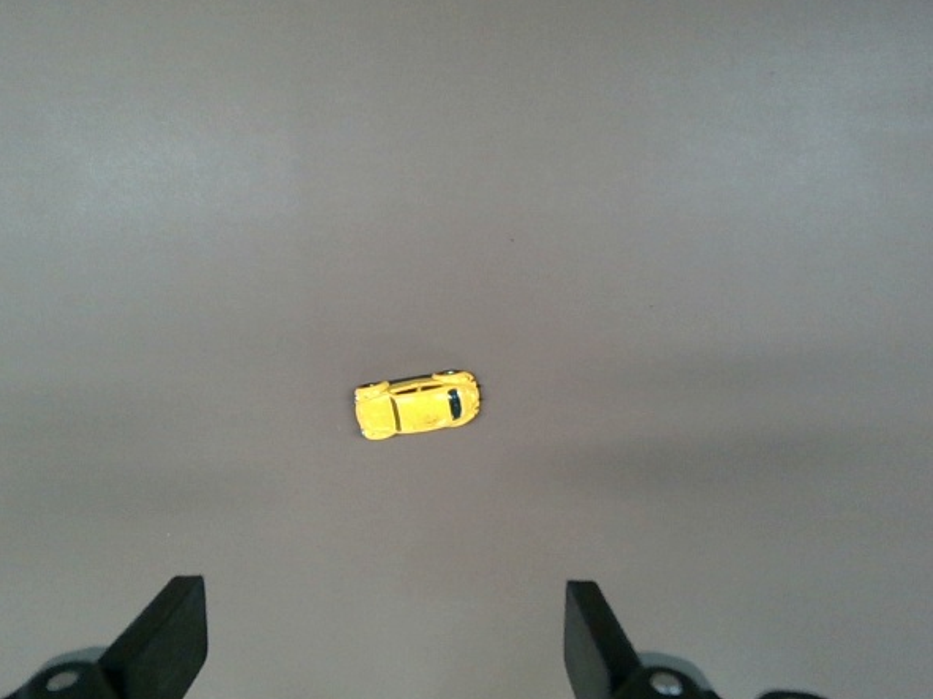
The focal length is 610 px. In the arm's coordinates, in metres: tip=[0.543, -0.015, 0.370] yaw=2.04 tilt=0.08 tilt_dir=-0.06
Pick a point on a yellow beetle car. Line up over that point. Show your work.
Yellow beetle car: pixel (435, 400)
Spot straight below the gripper: (431, 361)
Offset right in the image: about 0.003 m
Offset up in the image: about -0.026 m
Image right, in the arm's axes = (cos(yaw), sin(yaw)) = (cos(2.04), sin(2.04)) = (-0.452, 0.892)
Image up, in the arm's axes = (-sin(yaw), cos(yaw)) = (-0.892, -0.452)
Move = offset right * image right + offset up * image up = 0.003 * (-0.452, 0.892) + (-0.026) * (-0.892, -0.452) = (0.022, 0.014) m
Goal = tip + move = (0.543, -0.015) + (0.022, 0.014) = (0.565, -0.001) m
Length of the move = sqrt(0.022^2 + 0.014^2) = 0.026 m
Lined up to begin with (within 0.02 m)? 0.026 >= 0.02, so no
